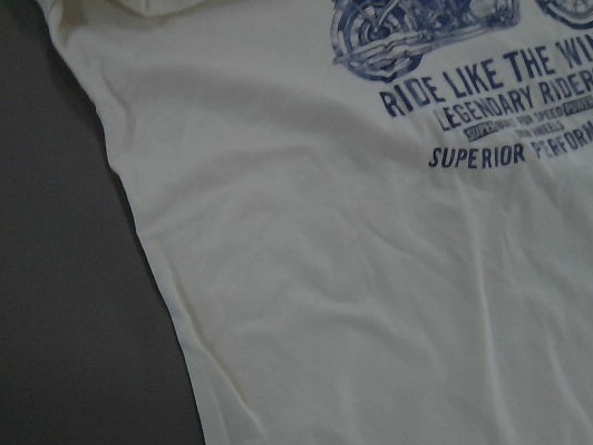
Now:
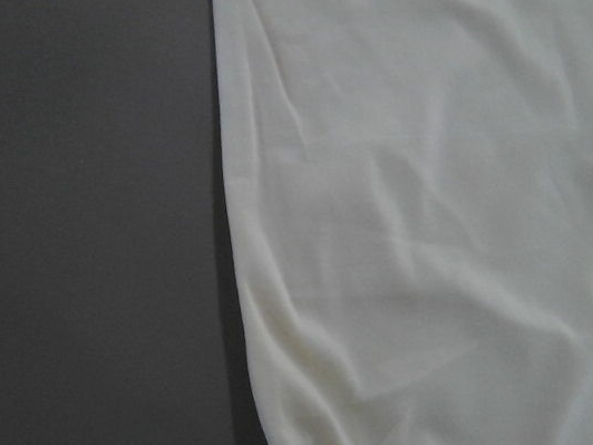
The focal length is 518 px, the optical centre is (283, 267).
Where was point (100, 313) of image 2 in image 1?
out of view
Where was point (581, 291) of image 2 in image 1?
out of view
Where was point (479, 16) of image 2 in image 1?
[362, 312]
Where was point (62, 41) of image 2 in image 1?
[89, 410]
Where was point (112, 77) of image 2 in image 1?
[125, 426]
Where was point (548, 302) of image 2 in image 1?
out of view
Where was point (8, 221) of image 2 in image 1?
out of view
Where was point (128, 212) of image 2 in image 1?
out of view
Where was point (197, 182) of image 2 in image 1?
out of view
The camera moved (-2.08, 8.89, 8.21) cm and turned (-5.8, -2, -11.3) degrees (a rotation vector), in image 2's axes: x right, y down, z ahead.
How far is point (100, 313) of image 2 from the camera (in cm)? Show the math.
Match in image 1: out of view, so can't triangulate
Depth by eye ≈ 15.5 cm
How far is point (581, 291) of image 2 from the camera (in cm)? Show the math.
Match in image 1: out of view, so can't triangulate
Depth by eye ≈ 18.0 cm
